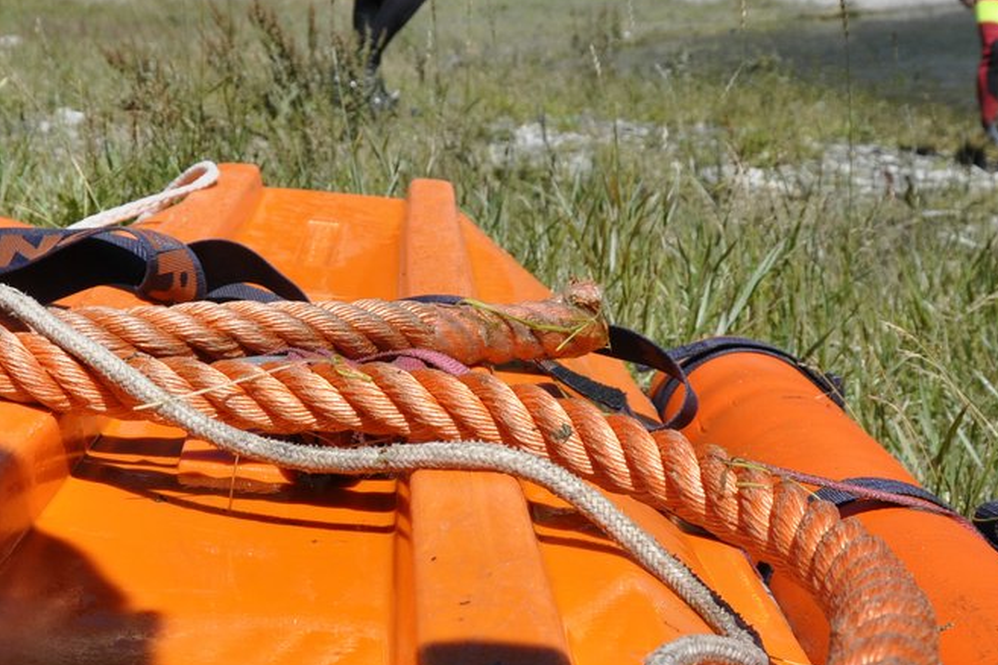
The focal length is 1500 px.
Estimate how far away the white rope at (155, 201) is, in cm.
272.8
